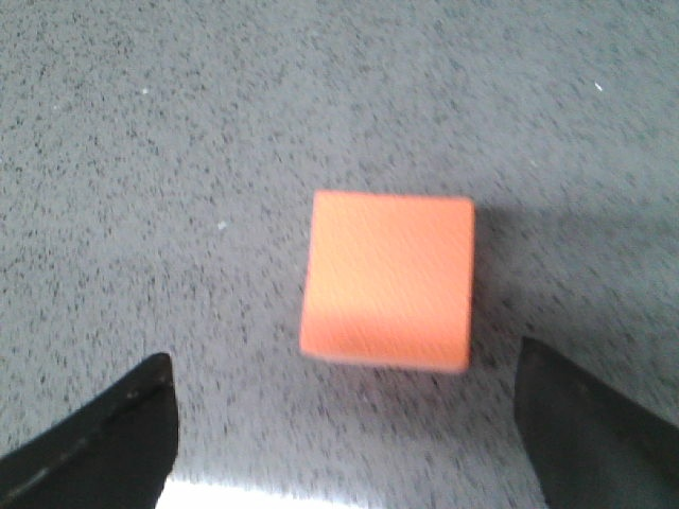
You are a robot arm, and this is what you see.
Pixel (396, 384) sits 0.239 metres from the camera.
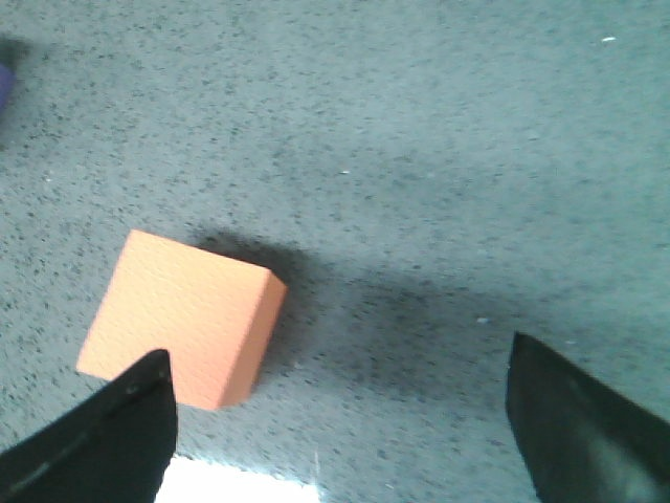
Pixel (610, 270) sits 0.270 metres from the camera.
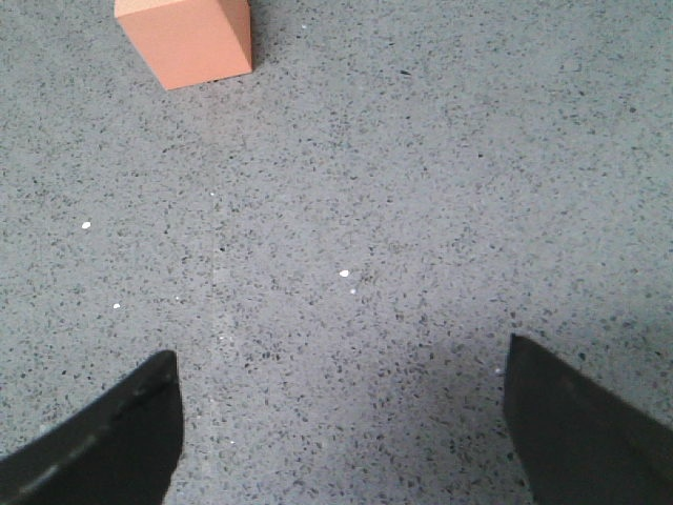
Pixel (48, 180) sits 0.330 metres from the camera.
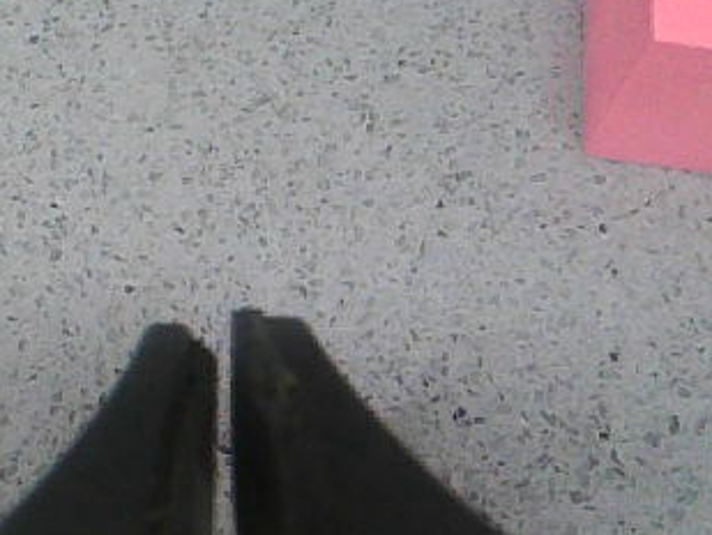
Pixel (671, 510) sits 0.279 metres from the camera.
